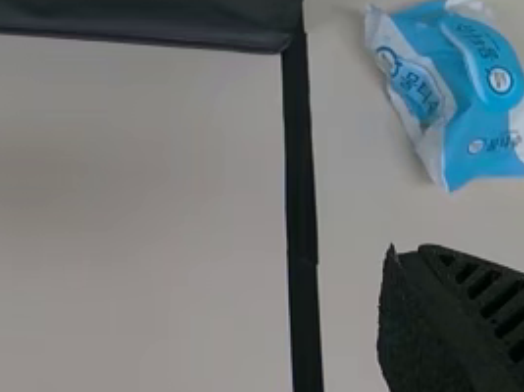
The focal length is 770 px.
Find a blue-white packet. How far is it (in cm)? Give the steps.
Location: (460, 95)
Endpoints: (400, 116), (519, 64)
Size in pixels = √((519 - 400)² + (116 - 64)²) = 130 px
Real size ≈ 8.1 cm
Distance = focal length × real size / size in pixels = 770 × 8.1 / 130 = 48.0 cm
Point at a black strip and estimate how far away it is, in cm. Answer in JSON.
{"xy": [299, 147], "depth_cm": 50.6}
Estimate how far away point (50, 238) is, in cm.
46.5
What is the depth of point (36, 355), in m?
0.433
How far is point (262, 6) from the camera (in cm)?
50.3
